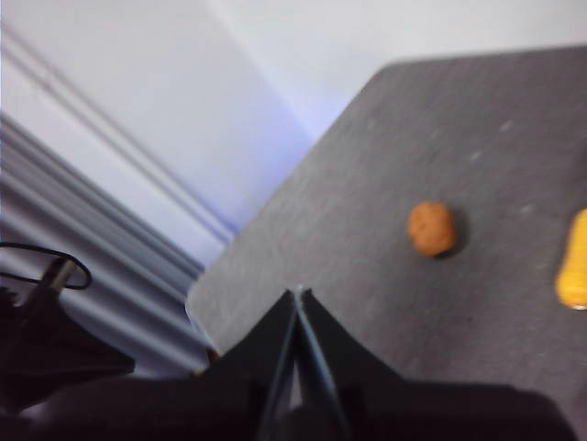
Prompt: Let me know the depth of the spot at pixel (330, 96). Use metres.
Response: 1.285 metres

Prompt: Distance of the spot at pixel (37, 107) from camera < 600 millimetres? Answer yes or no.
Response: No

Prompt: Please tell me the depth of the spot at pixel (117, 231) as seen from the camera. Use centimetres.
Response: 136.2 centimetres

